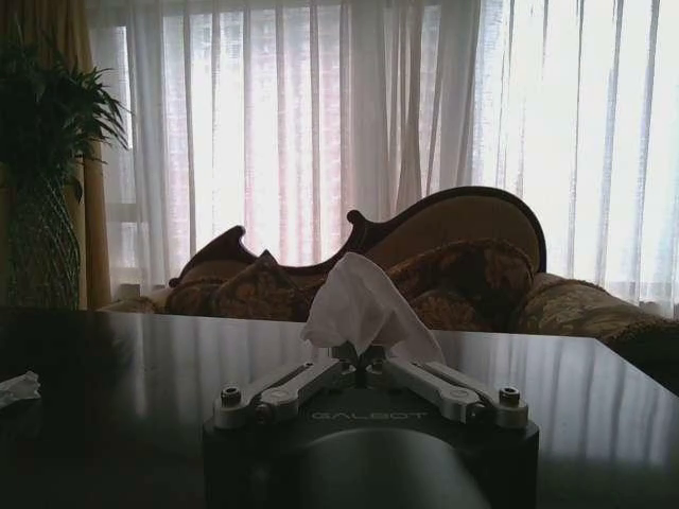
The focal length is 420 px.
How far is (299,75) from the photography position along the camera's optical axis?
93.43 inches

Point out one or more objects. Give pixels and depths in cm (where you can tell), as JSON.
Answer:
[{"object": "dark tabletop", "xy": [128, 371], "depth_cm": 44.0}, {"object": "wad", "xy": [366, 308]}]

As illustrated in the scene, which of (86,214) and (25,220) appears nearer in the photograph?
(25,220)

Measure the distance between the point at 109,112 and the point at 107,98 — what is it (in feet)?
0.297

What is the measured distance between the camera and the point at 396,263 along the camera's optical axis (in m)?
1.708

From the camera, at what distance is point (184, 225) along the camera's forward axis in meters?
2.578

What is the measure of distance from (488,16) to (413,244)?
4.726 ft

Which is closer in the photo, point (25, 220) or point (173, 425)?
point (173, 425)

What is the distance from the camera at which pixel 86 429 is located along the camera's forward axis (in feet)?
1.063

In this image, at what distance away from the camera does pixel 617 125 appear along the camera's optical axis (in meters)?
2.153

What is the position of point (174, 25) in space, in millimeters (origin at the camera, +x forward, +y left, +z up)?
(2453, 964, 1387)

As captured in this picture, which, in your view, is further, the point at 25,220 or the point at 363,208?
the point at 363,208

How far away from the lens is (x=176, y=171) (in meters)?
2.547

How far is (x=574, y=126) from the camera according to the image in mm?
2198

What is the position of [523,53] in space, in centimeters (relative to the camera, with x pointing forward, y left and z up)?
(220.7, -101.0, 109.8)

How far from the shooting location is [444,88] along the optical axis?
2.279 m

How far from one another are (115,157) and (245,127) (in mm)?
887

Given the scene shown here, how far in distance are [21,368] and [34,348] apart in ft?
0.224
